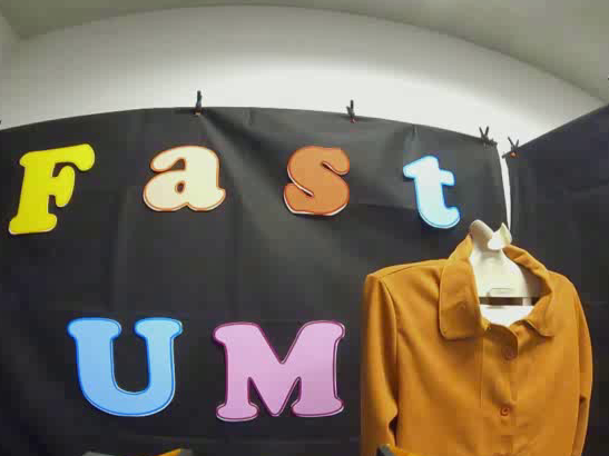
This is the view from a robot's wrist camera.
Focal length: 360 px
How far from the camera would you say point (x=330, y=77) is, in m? 1.31 m
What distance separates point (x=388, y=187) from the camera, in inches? 46 in
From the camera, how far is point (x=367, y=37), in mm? 1432 mm
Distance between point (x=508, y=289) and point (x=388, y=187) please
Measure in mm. 708 mm
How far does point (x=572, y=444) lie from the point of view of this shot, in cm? 40 cm
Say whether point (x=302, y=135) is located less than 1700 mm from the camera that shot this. yes
